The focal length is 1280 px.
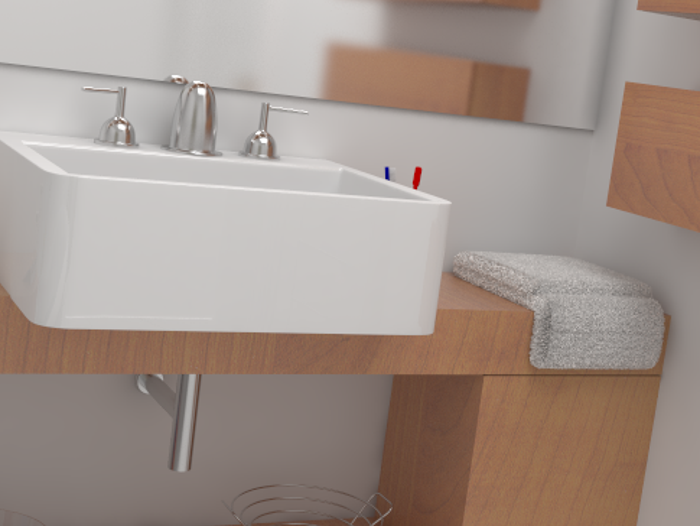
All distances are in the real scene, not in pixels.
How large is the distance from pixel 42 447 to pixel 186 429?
335 millimetres

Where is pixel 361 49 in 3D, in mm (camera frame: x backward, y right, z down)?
(-2522, 23, -421)

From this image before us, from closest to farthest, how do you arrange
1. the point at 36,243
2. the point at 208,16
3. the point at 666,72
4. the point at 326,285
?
the point at 36,243
the point at 326,285
the point at 208,16
the point at 666,72

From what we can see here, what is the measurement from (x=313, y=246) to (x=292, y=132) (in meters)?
0.59

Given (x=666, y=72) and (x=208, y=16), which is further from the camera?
(x=666, y=72)

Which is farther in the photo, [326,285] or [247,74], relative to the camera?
[247,74]

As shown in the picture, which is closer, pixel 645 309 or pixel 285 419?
pixel 645 309

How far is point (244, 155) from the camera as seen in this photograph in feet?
7.82

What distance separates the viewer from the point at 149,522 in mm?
2554

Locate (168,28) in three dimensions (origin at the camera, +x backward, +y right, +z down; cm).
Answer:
(-236, -33, -43)

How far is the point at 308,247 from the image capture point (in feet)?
6.45

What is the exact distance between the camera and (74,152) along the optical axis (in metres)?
2.20

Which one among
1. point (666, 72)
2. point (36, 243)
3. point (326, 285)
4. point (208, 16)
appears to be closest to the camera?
point (36, 243)

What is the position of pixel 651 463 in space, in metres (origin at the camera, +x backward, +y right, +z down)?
(-2.57, 0.61, 0.40)

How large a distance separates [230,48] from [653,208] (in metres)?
0.85

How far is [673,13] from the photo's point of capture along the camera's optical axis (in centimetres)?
237

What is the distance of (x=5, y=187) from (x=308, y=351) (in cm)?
57

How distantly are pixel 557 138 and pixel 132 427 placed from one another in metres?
1.08

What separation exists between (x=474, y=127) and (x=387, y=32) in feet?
0.95

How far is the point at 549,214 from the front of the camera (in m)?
2.80

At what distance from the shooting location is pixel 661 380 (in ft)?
8.38

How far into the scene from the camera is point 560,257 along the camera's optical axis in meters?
2.72

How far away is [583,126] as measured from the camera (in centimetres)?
278
